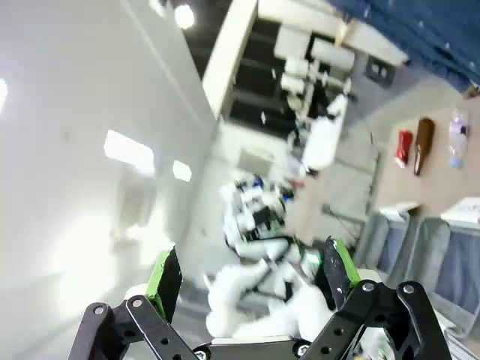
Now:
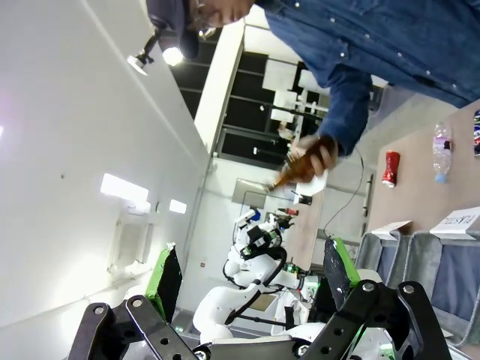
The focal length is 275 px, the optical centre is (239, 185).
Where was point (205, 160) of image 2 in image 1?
[211, 124]
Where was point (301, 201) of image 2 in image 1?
[307, 173]
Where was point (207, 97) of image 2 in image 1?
[216, 60]
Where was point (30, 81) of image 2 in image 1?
[35, 42]
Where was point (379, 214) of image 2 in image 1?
[388, 193]
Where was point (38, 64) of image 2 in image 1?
[44, 24]
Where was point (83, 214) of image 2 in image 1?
[86, 176]
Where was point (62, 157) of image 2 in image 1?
[66, 119]
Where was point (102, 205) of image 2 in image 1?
[106, 167]
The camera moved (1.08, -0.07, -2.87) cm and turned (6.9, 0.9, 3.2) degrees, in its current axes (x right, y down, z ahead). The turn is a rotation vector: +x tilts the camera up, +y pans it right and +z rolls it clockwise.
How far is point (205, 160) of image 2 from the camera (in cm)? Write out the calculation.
In image 1: (211, 124)
Lens distortion: small
Corrected for the turn = (211, 124) rotated by (-6.9, -0.9, -3.2) degrees = (205, 160)
Shift in x = 205 - 205 = 0 px, too small to triangulate
Estimated depth ≈ 558.6 cm
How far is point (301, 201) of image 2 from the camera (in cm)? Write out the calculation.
In image 1: (307, 173)
Lens distortion: small
Corrected for the turn = (307, 173) rotated by (-6.9, -0.9, -3.2) degrees = (303, 202)
Shift in x = 303 - 301 = 2 px, too small to triangulate
Estimated depth ≈ 230.5 cm
